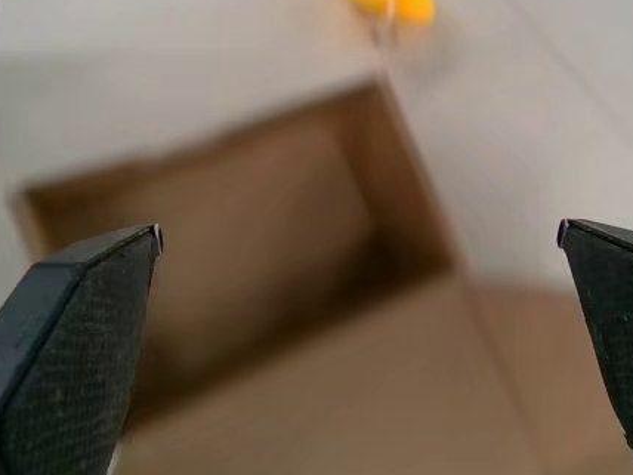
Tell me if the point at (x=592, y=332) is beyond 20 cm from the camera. nope
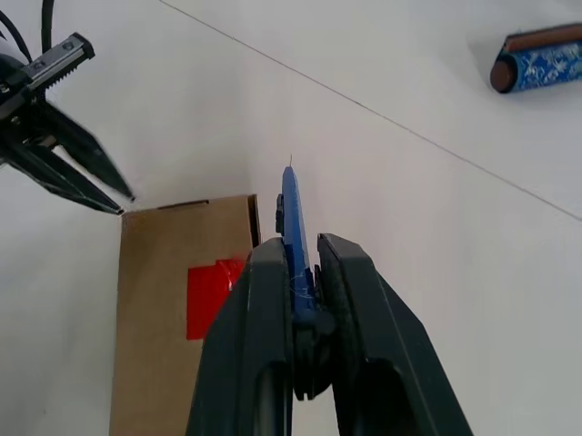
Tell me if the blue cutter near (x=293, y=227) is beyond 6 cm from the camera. yep
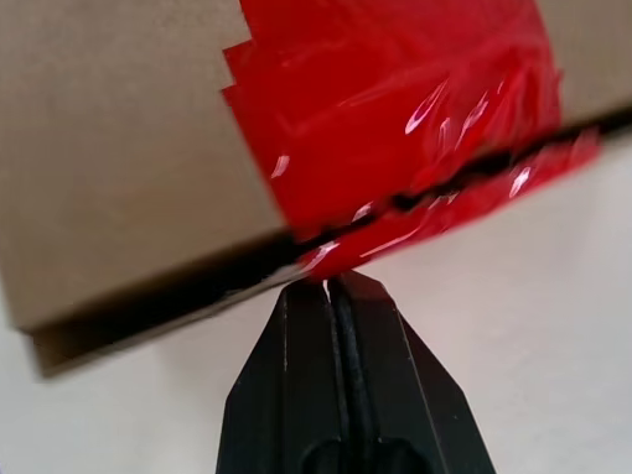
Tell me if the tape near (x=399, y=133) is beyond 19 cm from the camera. nope
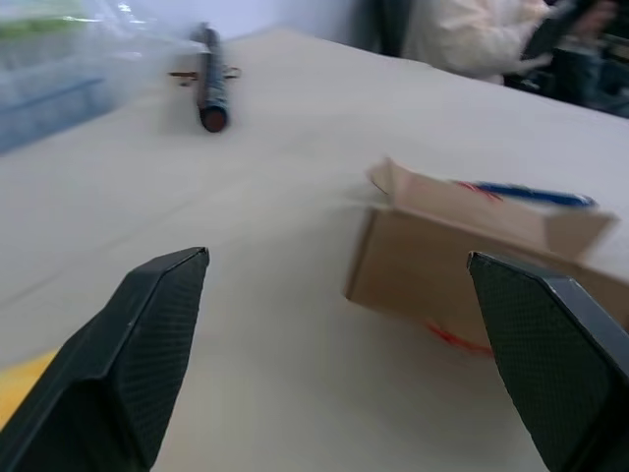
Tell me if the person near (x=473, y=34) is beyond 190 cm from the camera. nope
